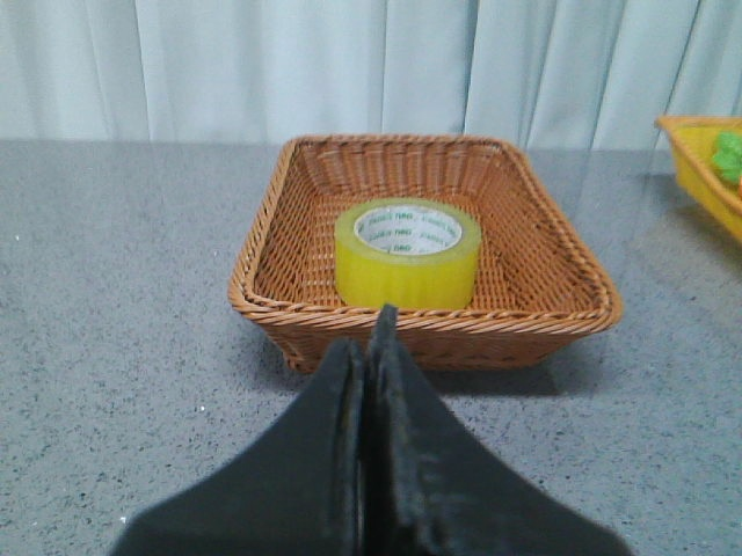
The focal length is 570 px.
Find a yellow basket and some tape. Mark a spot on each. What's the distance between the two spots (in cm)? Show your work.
Yellow basket: at (691, 133), depth ≈ 65.7 cm
Tape: at (395, 260), depth ≈ 38.7 cm
Difference in the image plane ≈ 37.7 cm
Depth difference = 65.7 - 38.7 = 27.0 cm
Straight-line distance = sqrt(difference in the image plane^2 + depth difference^2) = sqrt(37.7^2 + 27.0^2) = 46.4 cm
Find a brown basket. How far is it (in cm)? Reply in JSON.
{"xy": [545, 294], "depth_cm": 41.7}
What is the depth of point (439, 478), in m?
0.064
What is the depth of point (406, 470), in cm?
6.7
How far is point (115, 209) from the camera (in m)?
0.594
